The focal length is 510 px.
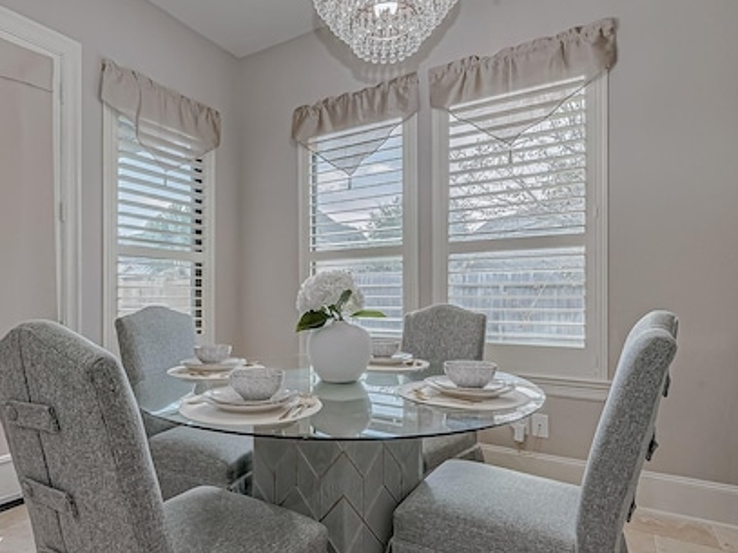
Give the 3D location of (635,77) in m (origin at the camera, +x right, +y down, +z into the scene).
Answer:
(1.27, -0.97, 2.66)

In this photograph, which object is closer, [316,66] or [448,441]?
[448,441]

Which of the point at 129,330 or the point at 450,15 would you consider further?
the point at 450,15

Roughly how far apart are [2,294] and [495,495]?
230 cm

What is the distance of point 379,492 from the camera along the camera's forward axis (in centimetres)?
151

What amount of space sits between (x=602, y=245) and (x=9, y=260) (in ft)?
9.58

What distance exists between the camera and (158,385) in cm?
176

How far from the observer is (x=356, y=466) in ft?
4.84

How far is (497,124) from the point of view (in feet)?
9.61

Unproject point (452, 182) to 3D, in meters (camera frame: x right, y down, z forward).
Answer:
(0.47, -0.56, 3.09)

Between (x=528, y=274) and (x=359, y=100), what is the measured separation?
4.98 ft

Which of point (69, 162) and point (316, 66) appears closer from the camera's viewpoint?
point (69, 162)

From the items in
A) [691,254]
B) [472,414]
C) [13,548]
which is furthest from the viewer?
[691,254]

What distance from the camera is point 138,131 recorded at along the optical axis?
298 cm

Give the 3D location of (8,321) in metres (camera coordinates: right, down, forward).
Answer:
(-1.75, 0.22, 2.28)

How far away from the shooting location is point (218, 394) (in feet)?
4.50

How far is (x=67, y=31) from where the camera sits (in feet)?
8.47

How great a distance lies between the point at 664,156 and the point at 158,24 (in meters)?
3.00

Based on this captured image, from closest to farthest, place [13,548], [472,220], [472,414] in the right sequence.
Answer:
[472,414] < [13,548] < [472,220]

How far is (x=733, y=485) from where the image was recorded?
250cm

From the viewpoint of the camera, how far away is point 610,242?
2708 mm

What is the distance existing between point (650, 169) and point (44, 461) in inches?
107

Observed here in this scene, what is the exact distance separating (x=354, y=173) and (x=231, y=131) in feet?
3.65
